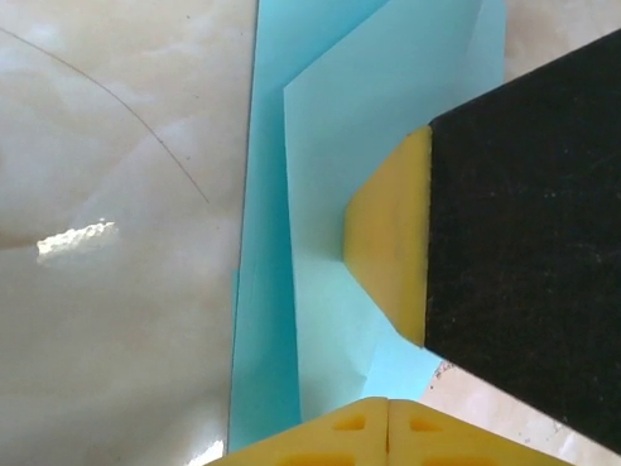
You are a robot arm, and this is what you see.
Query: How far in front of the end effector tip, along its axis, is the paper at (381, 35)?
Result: about 7.9 centimetres
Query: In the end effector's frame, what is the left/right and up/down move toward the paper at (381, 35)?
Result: left by 0.2 centimetres; up by 6.3 centimetres
